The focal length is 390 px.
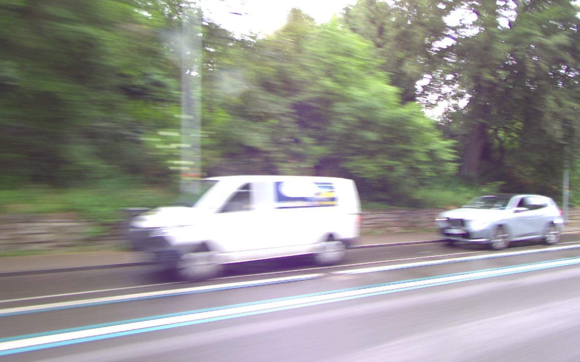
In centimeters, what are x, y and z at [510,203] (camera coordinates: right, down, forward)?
(735, 70, 1284)

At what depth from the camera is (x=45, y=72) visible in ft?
30.6

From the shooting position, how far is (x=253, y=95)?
12655mm

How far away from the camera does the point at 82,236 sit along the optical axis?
999 cm

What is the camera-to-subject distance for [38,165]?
39.7 ft

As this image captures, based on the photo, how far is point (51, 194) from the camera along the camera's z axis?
10370 millimetres

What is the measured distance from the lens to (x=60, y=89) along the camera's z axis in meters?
9.79

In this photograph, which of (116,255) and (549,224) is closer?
(116,255)

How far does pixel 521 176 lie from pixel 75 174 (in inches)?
1065

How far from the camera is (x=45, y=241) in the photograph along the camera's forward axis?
31.4 ft

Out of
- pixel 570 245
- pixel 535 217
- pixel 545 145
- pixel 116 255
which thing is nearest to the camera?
pixel 116 255

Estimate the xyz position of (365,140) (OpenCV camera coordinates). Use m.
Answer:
(2.74, -1.39, 14.03)

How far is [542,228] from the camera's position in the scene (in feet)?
42.1

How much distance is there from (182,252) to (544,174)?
21.6 meters

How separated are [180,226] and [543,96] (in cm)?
1578

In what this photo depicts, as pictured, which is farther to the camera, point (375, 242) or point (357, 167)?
point (357, 167)

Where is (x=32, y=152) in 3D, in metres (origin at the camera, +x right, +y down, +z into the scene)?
(-8.17, -0.88, 12.66)

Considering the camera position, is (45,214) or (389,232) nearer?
(45,214)

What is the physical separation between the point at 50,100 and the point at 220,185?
5.57 metres

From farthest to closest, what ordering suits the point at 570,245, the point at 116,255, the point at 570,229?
the point at 570,229 > the point at 570,245 > the point at 116,255

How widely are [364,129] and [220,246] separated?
8.01m

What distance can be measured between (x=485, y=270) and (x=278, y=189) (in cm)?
444

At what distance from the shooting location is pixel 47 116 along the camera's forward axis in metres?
10.4
